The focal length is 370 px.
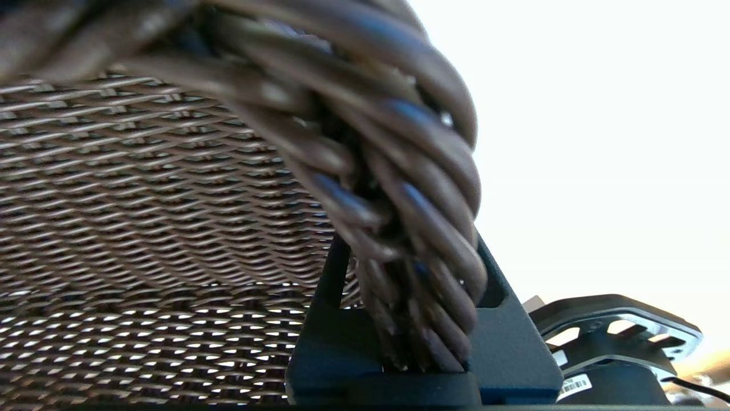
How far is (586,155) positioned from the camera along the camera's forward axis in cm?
21.4

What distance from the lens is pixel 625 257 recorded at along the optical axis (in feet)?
0.91

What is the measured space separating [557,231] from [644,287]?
0.403 feet

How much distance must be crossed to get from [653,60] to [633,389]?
0.23 m

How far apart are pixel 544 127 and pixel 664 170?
0.09 m

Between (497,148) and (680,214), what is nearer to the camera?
(497,148)

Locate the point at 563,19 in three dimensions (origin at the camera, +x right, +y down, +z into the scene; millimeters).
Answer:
(89, -85, 165)

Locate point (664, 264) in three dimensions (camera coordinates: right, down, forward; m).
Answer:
(0.234, 0.045, 0.286)

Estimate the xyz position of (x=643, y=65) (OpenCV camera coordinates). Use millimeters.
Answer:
(137, -70, 180)

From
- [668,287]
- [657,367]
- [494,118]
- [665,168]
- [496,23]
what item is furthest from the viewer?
[668,287]

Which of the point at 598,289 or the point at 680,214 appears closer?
the point at 680,214

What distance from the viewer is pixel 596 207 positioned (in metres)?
0.24

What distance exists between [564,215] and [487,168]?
72 mm

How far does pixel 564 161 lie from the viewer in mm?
216

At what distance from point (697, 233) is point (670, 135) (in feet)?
0.35

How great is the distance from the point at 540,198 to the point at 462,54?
4.41 inches

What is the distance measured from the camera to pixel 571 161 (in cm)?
21.6

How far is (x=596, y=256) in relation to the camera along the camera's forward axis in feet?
0.90

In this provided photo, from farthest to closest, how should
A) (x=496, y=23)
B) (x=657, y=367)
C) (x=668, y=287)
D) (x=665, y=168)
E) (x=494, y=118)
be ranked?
1. (x=668, y=287)
2. (x=657, y=367)
3. (x=665, y=168)
4. (x=494, y=118)
5. (x=496, y=23)

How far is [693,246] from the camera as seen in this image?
27.4 cm

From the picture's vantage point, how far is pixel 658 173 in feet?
0.74

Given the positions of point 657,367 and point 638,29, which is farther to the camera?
point 657,367

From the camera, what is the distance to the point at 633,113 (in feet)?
0.65
